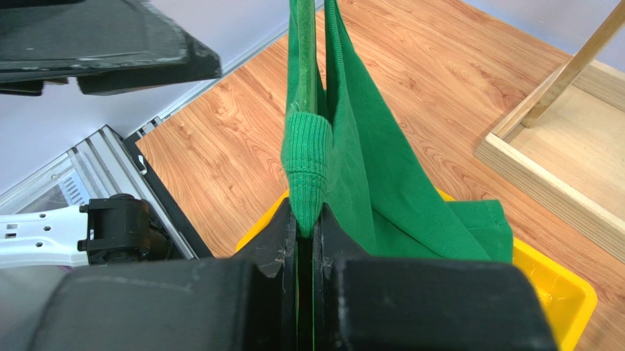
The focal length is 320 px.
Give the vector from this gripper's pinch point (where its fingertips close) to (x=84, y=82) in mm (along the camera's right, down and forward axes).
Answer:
(-122, -68, 21)

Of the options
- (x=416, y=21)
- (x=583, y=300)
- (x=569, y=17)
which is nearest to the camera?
(x=583, y=300)

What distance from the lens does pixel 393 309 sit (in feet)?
0.11

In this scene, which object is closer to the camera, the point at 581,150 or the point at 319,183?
the point at 319,183

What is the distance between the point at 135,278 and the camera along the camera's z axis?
3.4cm

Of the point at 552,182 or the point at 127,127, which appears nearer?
the point at 552,182

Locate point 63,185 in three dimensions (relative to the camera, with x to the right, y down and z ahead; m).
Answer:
(-0.464, 0.020, 0.590)

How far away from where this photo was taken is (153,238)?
0.45 meters

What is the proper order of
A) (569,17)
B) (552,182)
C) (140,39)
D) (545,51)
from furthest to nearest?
(545,51), (569,17), (552,182), (140,39)

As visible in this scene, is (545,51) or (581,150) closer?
(581,150)

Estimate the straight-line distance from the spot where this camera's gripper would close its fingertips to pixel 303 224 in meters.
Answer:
0.03

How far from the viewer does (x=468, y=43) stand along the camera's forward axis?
2.008 feet

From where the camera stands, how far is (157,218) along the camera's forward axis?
53.2cm

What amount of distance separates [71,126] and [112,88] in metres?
0.56

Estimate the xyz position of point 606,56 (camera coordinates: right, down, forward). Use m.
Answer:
(0.512, -0.202, 0.537)

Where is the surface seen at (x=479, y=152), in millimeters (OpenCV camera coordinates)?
(269, -35, 493)

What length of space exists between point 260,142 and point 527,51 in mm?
528

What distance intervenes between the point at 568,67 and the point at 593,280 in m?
0.28

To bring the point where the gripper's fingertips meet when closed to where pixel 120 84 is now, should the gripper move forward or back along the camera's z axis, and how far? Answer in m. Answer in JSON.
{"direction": "forward", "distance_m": 0.022}

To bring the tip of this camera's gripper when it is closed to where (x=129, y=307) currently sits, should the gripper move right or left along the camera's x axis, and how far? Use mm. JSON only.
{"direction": "left", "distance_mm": 18}

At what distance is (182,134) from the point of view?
0.61 meters

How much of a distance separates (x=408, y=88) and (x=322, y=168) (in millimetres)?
520

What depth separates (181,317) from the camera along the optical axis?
32 mm

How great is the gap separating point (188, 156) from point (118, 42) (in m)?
0.50

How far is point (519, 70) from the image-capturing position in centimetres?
56.9

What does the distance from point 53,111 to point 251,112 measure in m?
0.35

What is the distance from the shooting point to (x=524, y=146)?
50.0 cm
